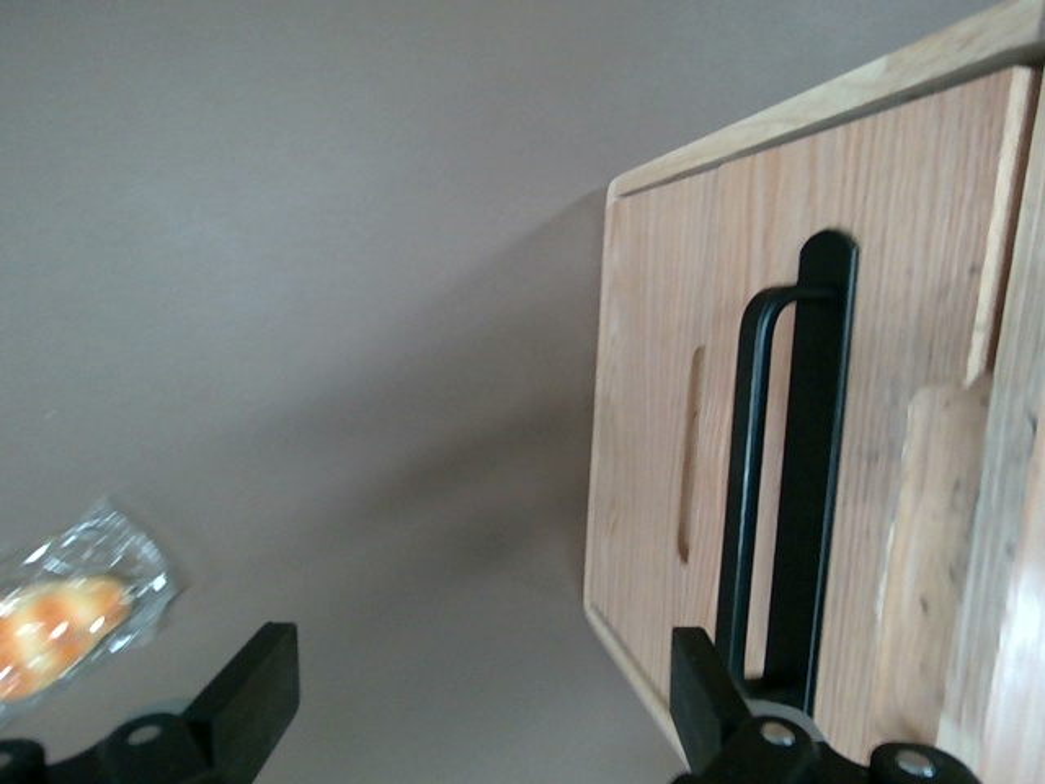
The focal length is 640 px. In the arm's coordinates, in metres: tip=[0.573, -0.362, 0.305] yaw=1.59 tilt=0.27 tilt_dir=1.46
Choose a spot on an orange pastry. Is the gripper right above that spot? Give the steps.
Orange pastry: pixel (72, 614)
Spot straight below the gripper: (397, 396)
Offset right in the picture ≈ -0.204 m
Offset up in the picture ≈ -0.119 m
Picture right, in the arm's axes = (cos(yaw), sin(yaw)) = (cos(1.59), sin(1.59)) = (-0.019, 1.000)
Picture up, in the arm's axes = (-sin(yaw), cos(yaw)) = (-1.000, -0.019)
Move = offset right × picture right + offset up × picture up = -0.204 × (-0.019, 1.000) + (-0.119) × (-1.000, -0.019) = (0.123, -0.202) m
Target = tip + move = (0.573, -0.362) + (0.123, -0.202) = (0.696, -0.564) m
Length of the move = √(0.123² + (-0.202)²) = 0.237 m
Lined up (within 0.02 m)? 0.237 ≥ 0.02, so no
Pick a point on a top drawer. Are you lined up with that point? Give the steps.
Top drawer: pixel (890, 293)
Spot straight below the gripper: (397, 396)
Offset right in the picture ≈ 0.142 m
Offset up in the picture ≈ 0.076 m
Picture right, in the arm's axes = (cos(yaw), sin(yaw)) = (cos(1.59), sin(1.59)) = (-0.019, 1.000)
Picture up, in the arm's axes = (-sin(yaw), cos(yaw)) = (-1.000, -0.019)
Move = offset right × picture right + offset up × picture up = 0.142 × (-0.019, 1.000) + 0.076 × (-1.000, -0.019) = (-0.079, 0.141) m
Target = tip + move = (0.573, -0.362) + (-0.079, 0.141) = (0.494, -0.221) m
Length of the move = √((-0.079)² + 0.141²) = 0.162 m
Lined up (within 0.02 m)? 0.162 ≥ 0.02, so no
